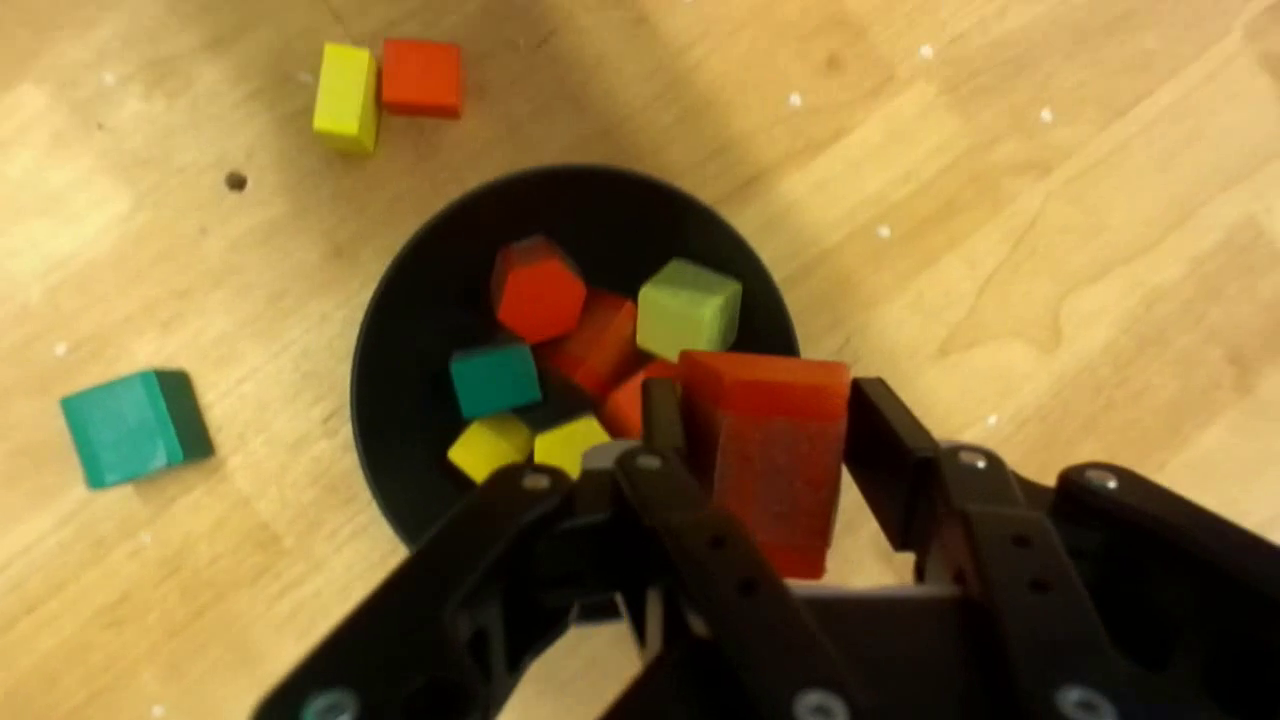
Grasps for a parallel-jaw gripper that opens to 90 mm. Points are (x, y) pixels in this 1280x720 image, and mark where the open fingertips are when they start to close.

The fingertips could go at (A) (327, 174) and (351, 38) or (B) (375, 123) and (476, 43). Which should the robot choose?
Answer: A

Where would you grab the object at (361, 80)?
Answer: [[305, 150], [485, 57]]

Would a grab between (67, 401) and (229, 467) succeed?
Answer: Yes

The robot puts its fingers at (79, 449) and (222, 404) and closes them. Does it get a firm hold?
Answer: Yes

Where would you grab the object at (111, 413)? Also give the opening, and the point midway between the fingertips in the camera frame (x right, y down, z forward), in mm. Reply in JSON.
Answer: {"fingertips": [[50, 390], [253, 462]], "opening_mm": 88, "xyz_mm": [-210, 27, 314]}

